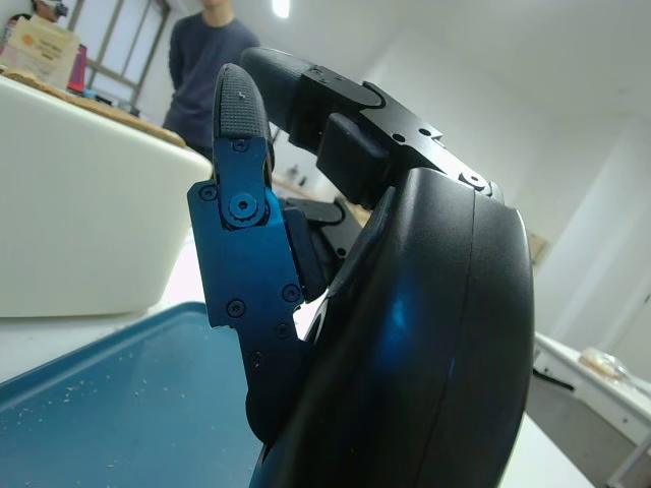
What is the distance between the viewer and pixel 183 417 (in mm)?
217

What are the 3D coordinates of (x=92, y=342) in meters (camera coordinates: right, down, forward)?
(-0.182, 0.082, 0.245)

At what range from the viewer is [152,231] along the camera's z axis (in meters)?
0.271

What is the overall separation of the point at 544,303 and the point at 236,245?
4113 mm

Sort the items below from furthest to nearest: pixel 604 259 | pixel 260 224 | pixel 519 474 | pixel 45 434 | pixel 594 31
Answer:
pixel 604 259 → pixel 594 31 → pixel 519 474 → pixel 45 434 → pixel 260 224

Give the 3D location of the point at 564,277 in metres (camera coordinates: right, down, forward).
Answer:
(2.581, 0.387, 3.182)

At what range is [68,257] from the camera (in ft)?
0.759

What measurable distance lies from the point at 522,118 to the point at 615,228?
4.670 feet

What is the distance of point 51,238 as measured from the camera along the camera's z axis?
218 mm

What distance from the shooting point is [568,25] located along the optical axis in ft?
7.557

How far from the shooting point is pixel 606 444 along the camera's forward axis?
2.490 metres

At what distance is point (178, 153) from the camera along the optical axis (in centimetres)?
26.2

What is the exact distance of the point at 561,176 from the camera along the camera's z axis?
312.7 cm

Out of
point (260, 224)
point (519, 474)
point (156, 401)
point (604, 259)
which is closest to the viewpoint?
point (260, 224)

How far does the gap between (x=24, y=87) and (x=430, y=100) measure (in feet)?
11.761

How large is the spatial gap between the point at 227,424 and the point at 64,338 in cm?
14.4

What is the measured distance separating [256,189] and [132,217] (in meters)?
0.225

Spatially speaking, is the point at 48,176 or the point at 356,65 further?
the point at 356,65

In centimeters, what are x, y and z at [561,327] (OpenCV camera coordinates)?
(267.9, 96.2, 332.4)

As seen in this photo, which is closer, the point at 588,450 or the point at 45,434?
the point at 45,434

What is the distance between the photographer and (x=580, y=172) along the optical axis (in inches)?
117.67

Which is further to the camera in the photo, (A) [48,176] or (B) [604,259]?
(B) [604,259]

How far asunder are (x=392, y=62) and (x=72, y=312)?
11.848ft
